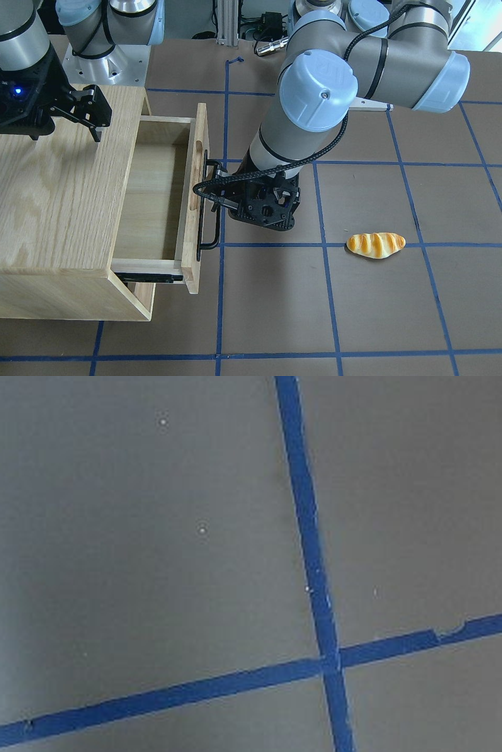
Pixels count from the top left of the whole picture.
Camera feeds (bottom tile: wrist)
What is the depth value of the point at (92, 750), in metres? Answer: 0.376 metres
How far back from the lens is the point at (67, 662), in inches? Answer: 14.6 inches
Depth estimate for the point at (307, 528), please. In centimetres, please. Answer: 37.5 centimetres
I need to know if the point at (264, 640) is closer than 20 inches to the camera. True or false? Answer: true
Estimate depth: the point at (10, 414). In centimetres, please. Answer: 35.4 centimetres
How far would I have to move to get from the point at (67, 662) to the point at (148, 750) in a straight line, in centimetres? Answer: 5.6 centimetres
